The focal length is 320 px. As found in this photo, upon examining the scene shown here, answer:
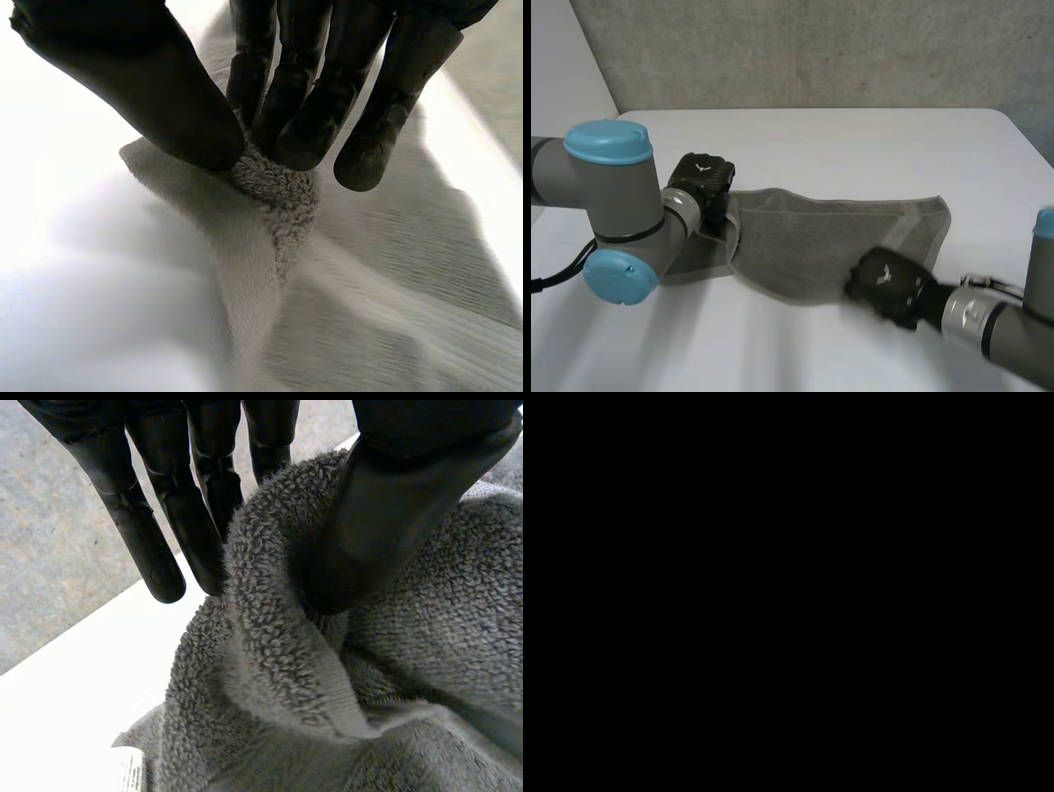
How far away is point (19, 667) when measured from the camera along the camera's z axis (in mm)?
540

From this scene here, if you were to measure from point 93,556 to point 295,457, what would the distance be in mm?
454

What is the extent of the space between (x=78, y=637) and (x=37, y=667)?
0.075 m

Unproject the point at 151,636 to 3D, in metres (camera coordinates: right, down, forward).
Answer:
(-0.150, 0.051, 0.435)

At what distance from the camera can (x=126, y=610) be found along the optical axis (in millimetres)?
535

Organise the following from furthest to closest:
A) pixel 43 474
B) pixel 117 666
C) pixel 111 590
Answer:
pixel 111 590 > pixel 43 474 > pixel 117 666

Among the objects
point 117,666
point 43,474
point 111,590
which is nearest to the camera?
point 117,666

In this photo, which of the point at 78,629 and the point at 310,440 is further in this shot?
the point at 310,440

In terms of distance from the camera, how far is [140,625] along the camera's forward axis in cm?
47.2

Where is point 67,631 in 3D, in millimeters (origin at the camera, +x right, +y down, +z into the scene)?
(-349, 59, 571)

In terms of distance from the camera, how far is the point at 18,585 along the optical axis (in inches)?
20.85

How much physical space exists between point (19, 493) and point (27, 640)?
0.814 feet

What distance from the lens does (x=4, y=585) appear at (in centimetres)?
52.0

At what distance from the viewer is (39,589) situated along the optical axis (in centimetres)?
54.4

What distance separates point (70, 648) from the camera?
1.676ft

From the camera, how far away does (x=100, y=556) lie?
57.2 cm

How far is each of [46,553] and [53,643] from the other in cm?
15.5

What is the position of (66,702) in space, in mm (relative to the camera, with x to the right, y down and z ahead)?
(-244, 131, 396)

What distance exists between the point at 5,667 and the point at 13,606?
0.372ft

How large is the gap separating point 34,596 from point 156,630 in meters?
0.267

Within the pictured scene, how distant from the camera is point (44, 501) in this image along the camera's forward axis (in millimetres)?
512

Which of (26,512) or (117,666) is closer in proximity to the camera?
(117,666)

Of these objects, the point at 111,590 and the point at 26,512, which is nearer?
the point at 26,512
